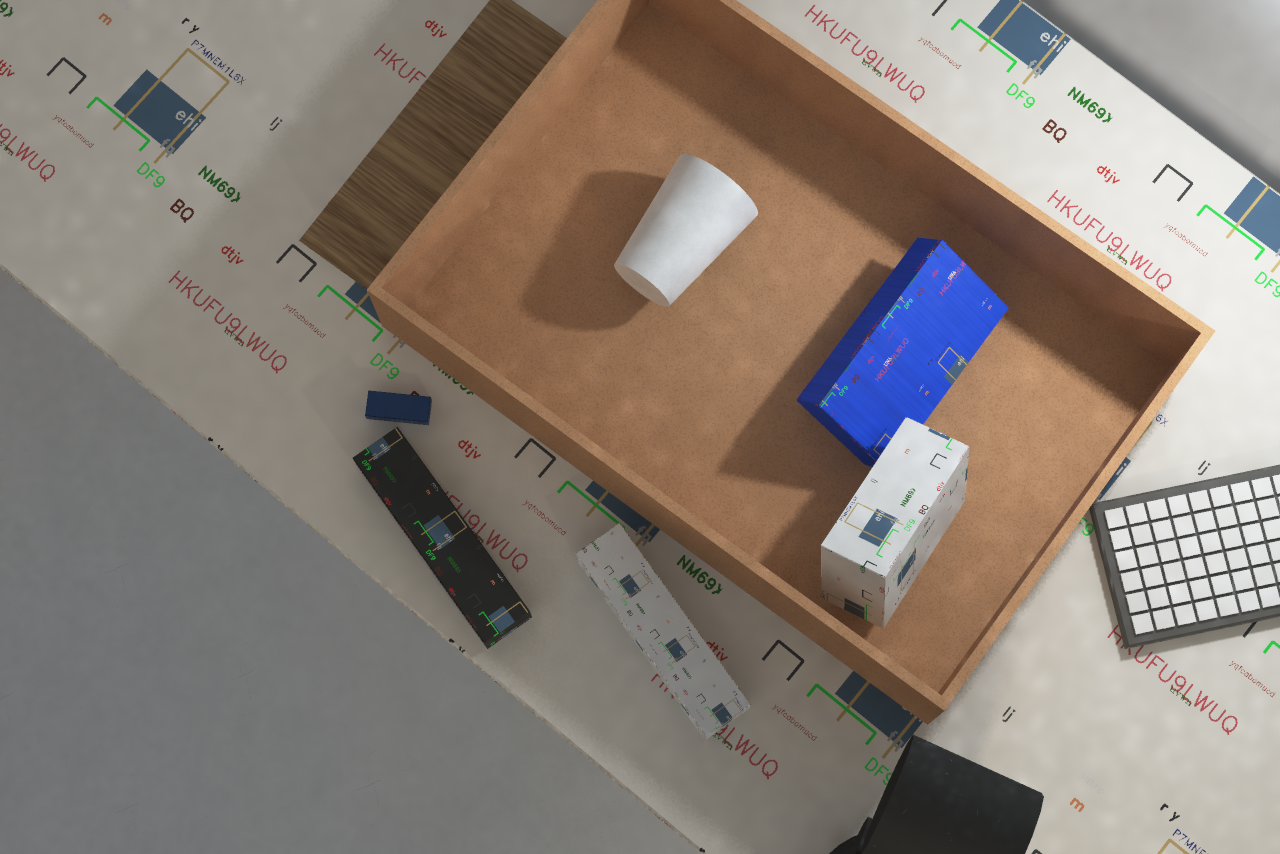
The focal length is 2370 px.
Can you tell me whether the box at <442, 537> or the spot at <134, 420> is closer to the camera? The box at <442, 537>.
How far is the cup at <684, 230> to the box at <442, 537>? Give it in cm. About 34 centimeters.
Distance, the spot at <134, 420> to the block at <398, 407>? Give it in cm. About 106 centimeters.
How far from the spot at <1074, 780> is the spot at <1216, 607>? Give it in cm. About 20 centimeters.
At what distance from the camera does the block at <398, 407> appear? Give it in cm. About 210 centimeters.
